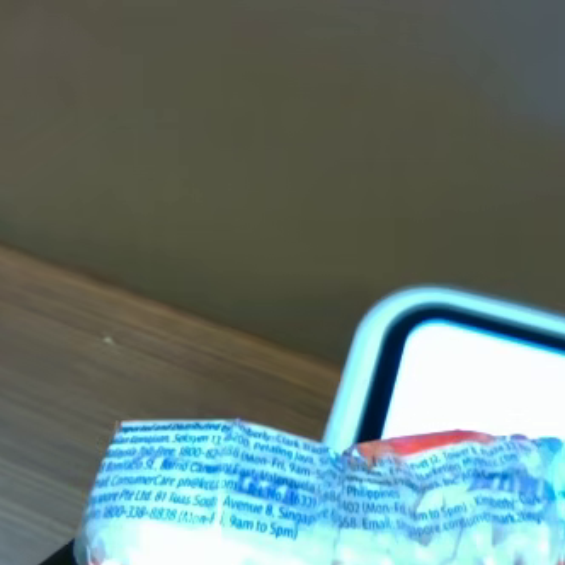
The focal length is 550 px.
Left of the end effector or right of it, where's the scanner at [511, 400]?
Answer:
Right, no doubt.
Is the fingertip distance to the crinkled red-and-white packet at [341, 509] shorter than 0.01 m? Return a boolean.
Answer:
False
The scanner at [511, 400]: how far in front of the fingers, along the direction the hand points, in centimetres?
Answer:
Around 5.6 cm to go.
